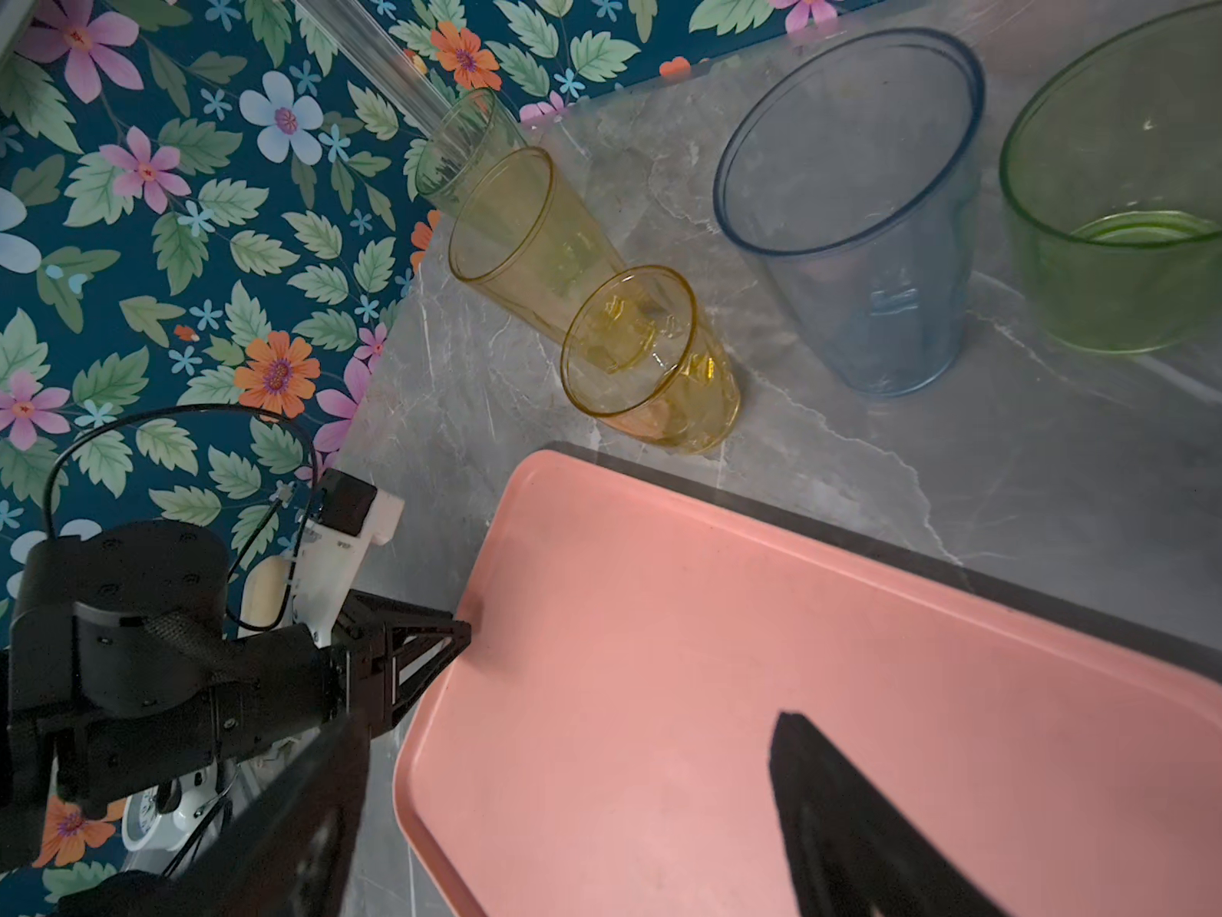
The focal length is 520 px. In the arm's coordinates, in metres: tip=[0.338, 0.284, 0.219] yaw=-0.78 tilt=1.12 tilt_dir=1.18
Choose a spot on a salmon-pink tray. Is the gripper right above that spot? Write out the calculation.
Salmon-pink tray: pixel (665, 622)
Spot straight below the gripper: (836, 747)
Offset right in the picture ~ -0.075 m
Offset up in the picture ~ 0.062 m
Picture right, in the arm's axes = (cos(yaw), sin(yaw)) = (cos(-0.78), sin(-0.78)) = (0.711, -0.703)
Picture up, in the arm's axes = (-sin(yaw), cos(yaw)) = (0.703, 0.711)
Move = offset right * picture right + offset up * picture up = -0.075 * (0.711, -0.703) + 0.062 * (0.703, 0.711) = (-0.010, 0.097) m
Target = tip + move = (0.338, 0.284) + (-0.010, 0.097) = (0.328, 0.381) m
Length of the move = sqrt((-0.010)**2 + 0.097**2) = 0.098 m
Lined up (within 0.02 m)? 0.098 >= 0.02, so no
